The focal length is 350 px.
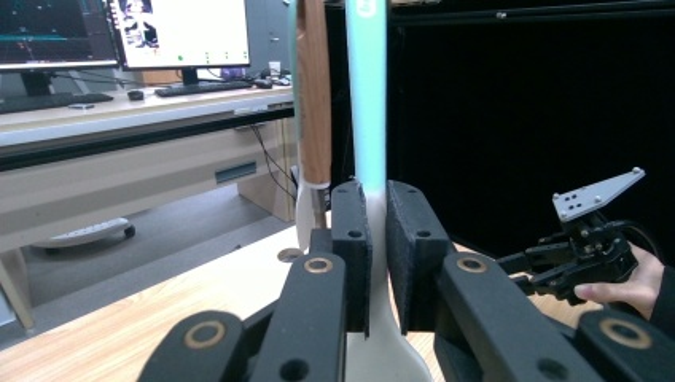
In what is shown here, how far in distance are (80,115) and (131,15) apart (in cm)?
57.0

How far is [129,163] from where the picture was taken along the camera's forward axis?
4.411 feet

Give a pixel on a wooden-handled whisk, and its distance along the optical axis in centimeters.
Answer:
(312, 96), 20.1 centimeters

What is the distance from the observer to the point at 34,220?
120.1 cm

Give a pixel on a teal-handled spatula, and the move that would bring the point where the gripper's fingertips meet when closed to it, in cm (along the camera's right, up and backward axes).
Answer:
[370, 96], offset (-0.1, 3.3, 1.9)

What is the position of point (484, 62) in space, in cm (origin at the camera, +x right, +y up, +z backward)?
(43.1, 37.8, -101.1)

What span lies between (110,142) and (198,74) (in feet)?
3.120

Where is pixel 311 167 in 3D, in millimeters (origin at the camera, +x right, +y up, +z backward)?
(-17, 15, -221)

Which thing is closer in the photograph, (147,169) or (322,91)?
(322,91)

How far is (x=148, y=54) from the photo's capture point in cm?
156.1

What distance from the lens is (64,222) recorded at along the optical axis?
4.145 feet

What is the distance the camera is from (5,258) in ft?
4.061

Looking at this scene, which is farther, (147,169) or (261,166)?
(261,166)

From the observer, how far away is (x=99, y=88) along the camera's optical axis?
183.1cm

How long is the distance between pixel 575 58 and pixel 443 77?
38.5 cm

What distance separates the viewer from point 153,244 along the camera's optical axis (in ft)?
5.799

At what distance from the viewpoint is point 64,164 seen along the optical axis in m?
1.211

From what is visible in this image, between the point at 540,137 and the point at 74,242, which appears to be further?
the point at 74,242

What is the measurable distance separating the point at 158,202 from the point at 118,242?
546 millimetres
